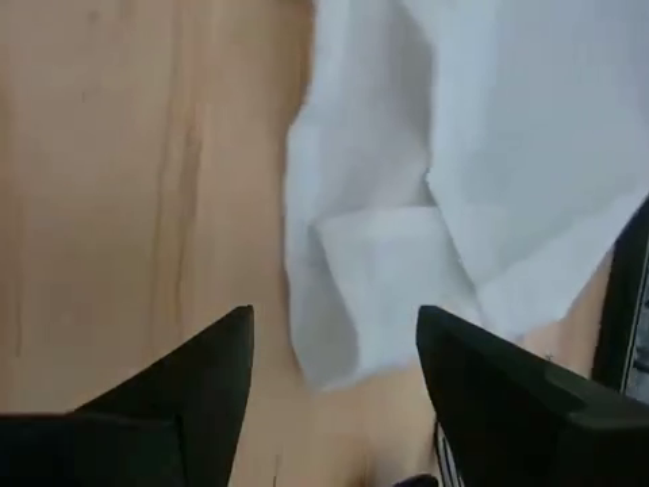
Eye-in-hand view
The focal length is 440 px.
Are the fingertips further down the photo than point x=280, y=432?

no

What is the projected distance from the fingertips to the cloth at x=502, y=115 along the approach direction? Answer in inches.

5.0

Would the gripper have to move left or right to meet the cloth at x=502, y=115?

right

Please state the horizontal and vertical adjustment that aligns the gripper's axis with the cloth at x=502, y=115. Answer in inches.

right: 3.6, then up: 1.6

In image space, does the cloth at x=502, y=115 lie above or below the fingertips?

above

